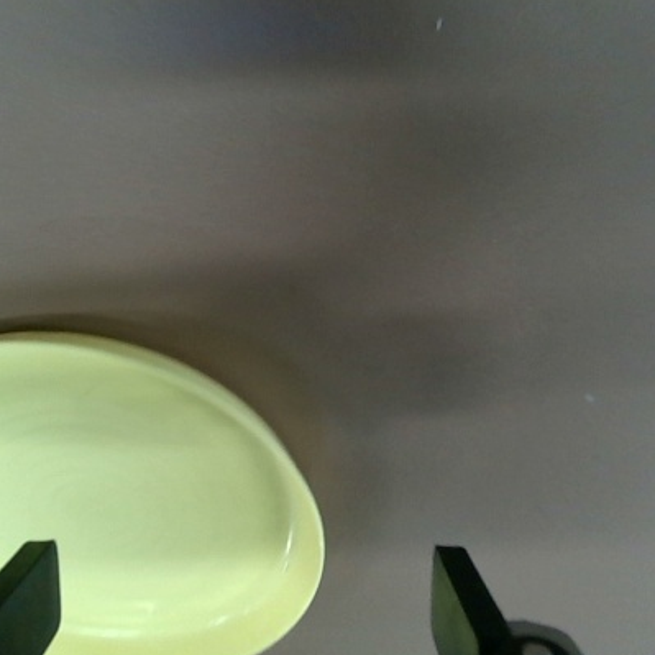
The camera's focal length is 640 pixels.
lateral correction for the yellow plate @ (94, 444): Left.
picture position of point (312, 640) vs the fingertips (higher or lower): Lower.
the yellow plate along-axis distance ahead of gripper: 0.07 meters.
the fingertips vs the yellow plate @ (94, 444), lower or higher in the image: Lower.
